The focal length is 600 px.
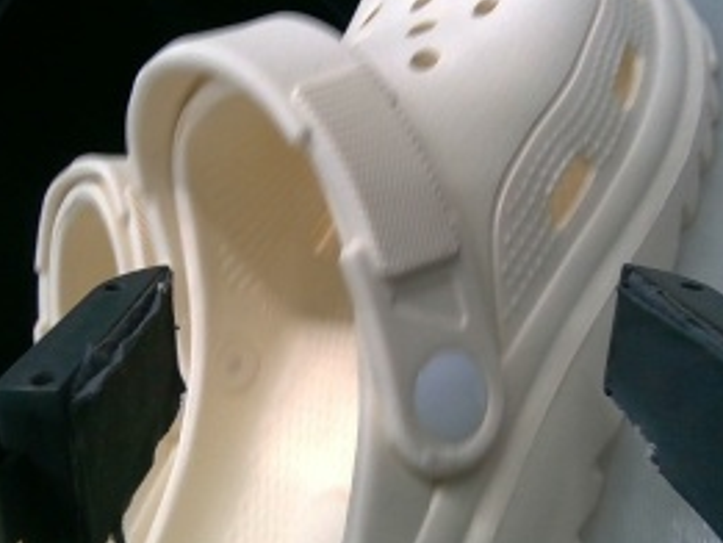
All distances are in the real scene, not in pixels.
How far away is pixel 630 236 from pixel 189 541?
131 mm

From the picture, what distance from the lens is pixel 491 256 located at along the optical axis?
0.367 feet

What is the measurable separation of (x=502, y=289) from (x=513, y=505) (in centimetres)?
3.9

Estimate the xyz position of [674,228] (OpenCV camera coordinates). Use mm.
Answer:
(70, -10, 137)

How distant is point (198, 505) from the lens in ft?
0.519

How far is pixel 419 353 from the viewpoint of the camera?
0.337ft

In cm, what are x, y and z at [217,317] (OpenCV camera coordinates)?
(-3.9, 1.3, 16.4)

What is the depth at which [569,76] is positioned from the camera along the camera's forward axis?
12.4 cm

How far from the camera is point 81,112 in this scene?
1.198 m

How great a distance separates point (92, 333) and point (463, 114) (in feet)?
0.257

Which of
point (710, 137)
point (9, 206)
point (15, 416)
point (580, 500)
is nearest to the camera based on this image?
point (15, 416)

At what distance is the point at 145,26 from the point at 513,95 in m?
1.337

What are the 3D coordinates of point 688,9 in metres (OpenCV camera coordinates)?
(0.084, -0.068, 0.157)

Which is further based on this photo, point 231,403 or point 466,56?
point 231,403

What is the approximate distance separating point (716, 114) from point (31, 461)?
0.544 ft

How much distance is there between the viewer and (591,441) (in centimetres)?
12.3

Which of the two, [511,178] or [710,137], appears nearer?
[511,178]

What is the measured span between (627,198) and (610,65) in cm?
2.9

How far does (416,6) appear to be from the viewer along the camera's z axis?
5.96 inches

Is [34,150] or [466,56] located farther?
[34,150]

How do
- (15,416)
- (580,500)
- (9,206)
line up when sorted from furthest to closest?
(9,206) > (580,500) > (15,416)

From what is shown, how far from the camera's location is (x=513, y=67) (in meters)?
0.122

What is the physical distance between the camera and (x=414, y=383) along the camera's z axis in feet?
0.335
